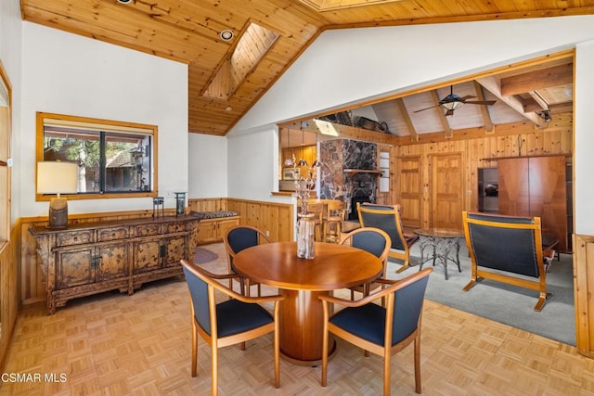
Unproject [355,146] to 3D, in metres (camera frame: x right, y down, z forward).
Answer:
(1.55, -1.36, 7.54)

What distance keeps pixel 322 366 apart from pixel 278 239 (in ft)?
11.8

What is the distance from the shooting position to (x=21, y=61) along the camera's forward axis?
297cm

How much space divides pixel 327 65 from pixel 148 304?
3861 mm

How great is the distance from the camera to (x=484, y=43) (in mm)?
2680

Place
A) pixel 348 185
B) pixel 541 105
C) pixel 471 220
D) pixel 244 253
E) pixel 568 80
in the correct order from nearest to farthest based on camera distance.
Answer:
pixel 244 253
pixel 471 220
pixel 568 80
pixel 541 105
pixel 348 185

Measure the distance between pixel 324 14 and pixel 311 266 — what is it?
10.5ft

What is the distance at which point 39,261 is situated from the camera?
3105 millimetres

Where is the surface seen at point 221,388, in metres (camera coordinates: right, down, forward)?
(-0.47, 1.19, 1.80)

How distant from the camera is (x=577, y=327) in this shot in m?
2.18

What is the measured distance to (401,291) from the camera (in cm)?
151

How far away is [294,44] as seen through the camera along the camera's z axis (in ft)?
14.7

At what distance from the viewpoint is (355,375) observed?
1923 millimetres

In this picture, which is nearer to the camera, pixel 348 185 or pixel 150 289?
pixel 150 289

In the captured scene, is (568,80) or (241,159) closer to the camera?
(568,80)

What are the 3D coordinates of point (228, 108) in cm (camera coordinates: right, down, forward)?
(-135, -176, 568)

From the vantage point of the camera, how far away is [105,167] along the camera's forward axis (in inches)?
142

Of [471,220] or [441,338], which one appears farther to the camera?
[471,220]

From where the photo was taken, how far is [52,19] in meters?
3.13

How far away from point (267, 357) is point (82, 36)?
4037mm

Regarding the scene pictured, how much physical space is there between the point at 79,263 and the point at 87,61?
2.35m

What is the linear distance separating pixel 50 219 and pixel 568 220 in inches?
313

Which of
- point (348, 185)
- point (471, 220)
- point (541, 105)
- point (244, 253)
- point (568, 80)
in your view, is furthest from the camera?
point (348, 185)
